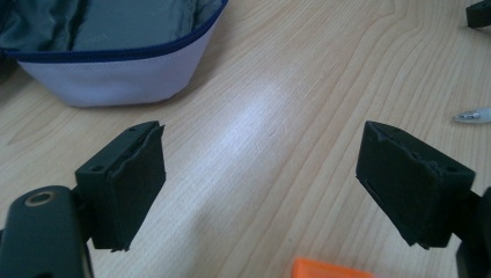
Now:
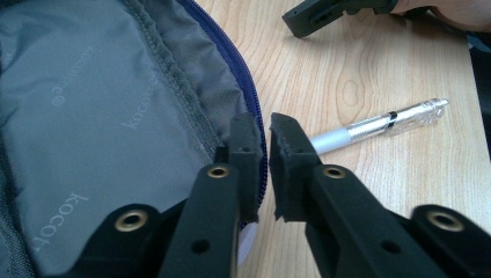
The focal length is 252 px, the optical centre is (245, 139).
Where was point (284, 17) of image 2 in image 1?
[468, 9]
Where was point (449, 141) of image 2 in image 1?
out of view
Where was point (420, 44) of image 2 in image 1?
out of view
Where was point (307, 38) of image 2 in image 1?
[481, 29]
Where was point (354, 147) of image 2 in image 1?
out of view
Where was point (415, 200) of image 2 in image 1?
out of view
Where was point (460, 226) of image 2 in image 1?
on the gripper
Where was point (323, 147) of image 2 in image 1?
out of view
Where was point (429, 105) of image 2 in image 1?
out of view
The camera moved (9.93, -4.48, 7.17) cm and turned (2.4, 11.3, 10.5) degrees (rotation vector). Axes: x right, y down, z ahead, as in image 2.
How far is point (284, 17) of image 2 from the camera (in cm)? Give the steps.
Match in image 1: (468, 9)
Lens distortion: small
Corrected for the turn = (468, 9) rotated by (-2.4, -11.3, -10.5) degrees = (367, 9)
Parallax in x = 367 - 284 = 83 px
Pixels from centre = 367 - 245 = 122 px
Depth = (focal length · move right - pixels from centre · move ahead) / parallax = (252 · 9.93 - 122 · 7.17) / 83 = (2502.36 - 874.74) / 83 = 1627.62 / 83 = 19.6 cm
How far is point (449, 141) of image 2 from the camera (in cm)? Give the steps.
Match in image 1: out of view, so can't triangulate
Estimated depth ≈ 17.5 cm
